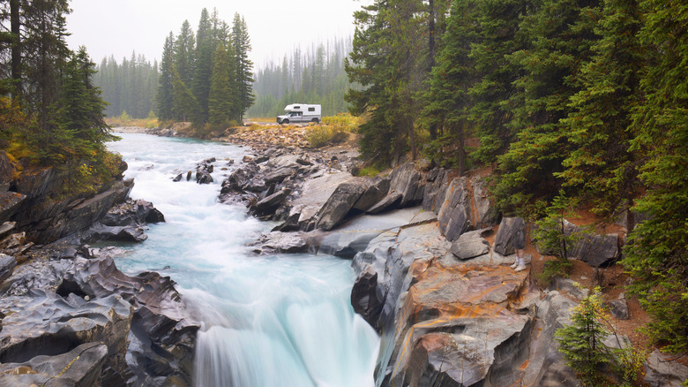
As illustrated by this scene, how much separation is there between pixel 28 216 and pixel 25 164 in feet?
7.12

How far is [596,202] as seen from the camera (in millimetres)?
9344

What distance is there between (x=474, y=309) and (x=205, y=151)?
37451mm

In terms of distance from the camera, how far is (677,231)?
537cm

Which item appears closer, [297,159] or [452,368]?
[452,368]

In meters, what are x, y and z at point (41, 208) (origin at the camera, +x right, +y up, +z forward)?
(-12.22, -0.59, 14.30)

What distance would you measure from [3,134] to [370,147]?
17231mm

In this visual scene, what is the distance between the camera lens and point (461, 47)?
14.8 m

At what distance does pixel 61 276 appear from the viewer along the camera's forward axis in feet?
36.1

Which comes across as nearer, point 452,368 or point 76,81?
point 452,368

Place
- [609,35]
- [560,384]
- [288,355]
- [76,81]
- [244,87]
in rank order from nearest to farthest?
[560,384]
[609,35]
[288,355]
[76,81]
[244,87]

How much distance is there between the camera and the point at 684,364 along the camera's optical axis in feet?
17.8

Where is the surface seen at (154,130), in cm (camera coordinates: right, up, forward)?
(-3570, 1190, 6675)

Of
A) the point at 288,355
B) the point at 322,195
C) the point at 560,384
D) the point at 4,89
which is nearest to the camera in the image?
the point at 560,384

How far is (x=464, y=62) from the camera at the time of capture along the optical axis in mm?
15016

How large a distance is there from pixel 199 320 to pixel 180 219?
11658mm

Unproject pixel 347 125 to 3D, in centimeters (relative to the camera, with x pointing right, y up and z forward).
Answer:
(34, 755, 3906)

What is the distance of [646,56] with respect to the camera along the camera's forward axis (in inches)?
307

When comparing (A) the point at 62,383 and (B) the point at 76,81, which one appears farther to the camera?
(B) the point at 76,81

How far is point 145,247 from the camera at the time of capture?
16094mm

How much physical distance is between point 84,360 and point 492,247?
1048 centimetres

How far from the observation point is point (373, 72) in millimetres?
22125

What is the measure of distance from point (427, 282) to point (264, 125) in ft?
166
